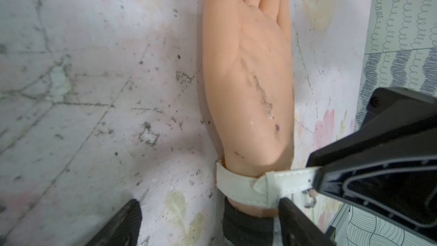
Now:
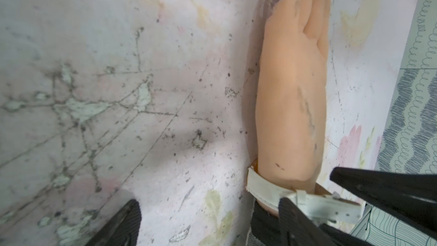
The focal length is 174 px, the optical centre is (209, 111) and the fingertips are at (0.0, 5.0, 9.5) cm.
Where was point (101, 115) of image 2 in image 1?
out of view
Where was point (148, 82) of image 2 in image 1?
[63, 65]
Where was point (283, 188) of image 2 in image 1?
[250, 177]
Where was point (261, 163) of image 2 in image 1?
[226, 154]
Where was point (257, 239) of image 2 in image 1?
[229, 240]
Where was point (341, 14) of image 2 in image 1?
out of view
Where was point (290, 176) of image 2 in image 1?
[252, 162]
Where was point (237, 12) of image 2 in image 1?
out of view
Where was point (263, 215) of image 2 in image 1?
[231, 212]
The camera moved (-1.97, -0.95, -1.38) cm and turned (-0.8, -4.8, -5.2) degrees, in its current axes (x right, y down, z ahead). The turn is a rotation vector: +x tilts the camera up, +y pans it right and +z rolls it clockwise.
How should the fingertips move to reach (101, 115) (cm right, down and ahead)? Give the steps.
In image 1: out of view, so can't triangulate
Depth ≈ 7.8 cm
Right of the camera = (x - centre x) * depth / focal length = (101 - 209) * 7.8 / 174 = -4.8 cm
Down from the camera = (y - centre y) * depth / focal length = (115 - 111) * 7.8 / 174 = 0.2 cm
Offset = (right, down, depth) - fingertips = (-4.8, 0.2, 7.8) - (0.0, 5.0, 9.5) = (-4.8, -4.8, -1.7) cm
Between the fingers? no
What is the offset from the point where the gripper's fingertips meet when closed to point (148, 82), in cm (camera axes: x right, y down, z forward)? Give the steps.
In image 1: (63, 65)
Lens distortion: small
Without the rotation = (63, 65) rotated by (0.8, 4.8, 5.2) degrees = (90, 54)
Shift in x = 90 - 148 = -58 px
Pixels from centre = 90 - 209 = -119 px
Depth = (focal length * move right - pixels from centre * move ahead) / shift = (174 * (-1.97) - (-119) * (-1.38)) / (-58) = (-342.78 - 164.22) / (-58) = -507 / (-58) = 8.7 cm
Right of the camera ≈ -3.1 cm
Down from the camera ≈ -1.3 cm
Offset = (right, down, depth) - fingertips = (-3.1, -1.3, 8.7) - (0.0, 5.0, 9.5) = (-3.1, -6.3, -0.8) cm
Between the fingers? no
